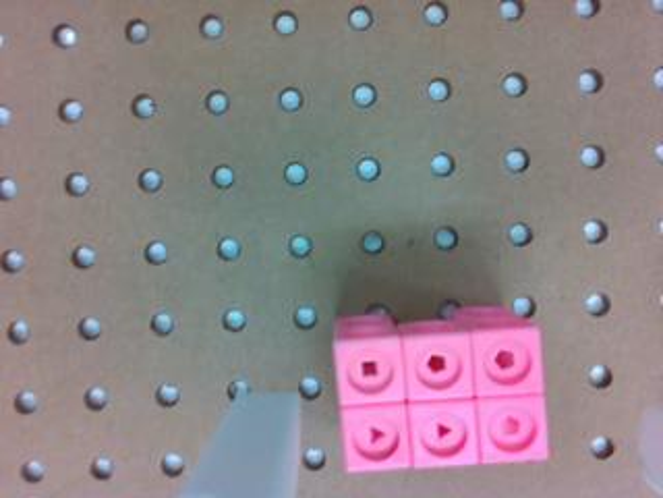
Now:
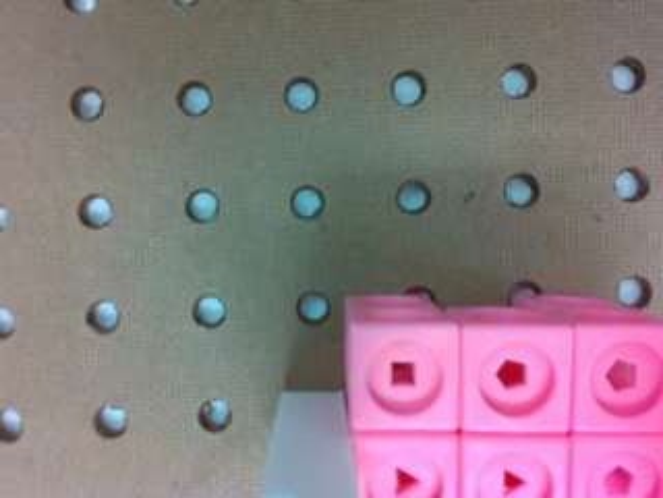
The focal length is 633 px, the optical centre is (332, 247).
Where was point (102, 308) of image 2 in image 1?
[160, 318]
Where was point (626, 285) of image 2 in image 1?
[519, 301]
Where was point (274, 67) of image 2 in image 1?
[277, 155]
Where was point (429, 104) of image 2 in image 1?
[383, 180]
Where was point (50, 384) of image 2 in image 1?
[126, 371]
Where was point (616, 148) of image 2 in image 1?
[509, 210]
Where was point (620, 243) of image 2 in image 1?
[512, 274]
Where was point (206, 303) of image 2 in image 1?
[231, 315]
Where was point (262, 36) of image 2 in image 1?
[268, 134]
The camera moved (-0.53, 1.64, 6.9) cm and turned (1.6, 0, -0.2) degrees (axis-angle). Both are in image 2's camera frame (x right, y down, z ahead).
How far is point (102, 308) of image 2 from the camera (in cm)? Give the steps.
In image 1: (160, 318)
Lens distortion: small
Without the rotation = (160, 318) rotated by (-1.6, 0, 0.2) degrees = (159, 335)
Disparity in x = 159 - 102 = 57 px
Pixels from centre = 159 - 332 = -173 px
Depth = (focal length * move right - pixels from centre * move ahead) / disparity = (633 * (-0.53) - (-173) * 6.9) / 57 = (-335.49 - (-1193.7)) / 57 = 858.21 / 57 = 15.1 cm
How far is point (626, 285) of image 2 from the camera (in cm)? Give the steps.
In image 1: (519, 301)
Lens distortion: small
Without the rotation = (519, 301) rotated by (-1.6, 0, 0.2) degrees = (519, 320)
Disparity in x = 519 - 626 = -107 px
Pixels from centre = 519 - 332 = 187 px
Depth = (focal length * move right - pixels from centre * move ahead) / disparity = (633 * (-0.53) - 187 * 6.9) / (-107) = (-335.49 - 1290.3) / (-107) = -1625.79 / (-107) = 15.2 cm
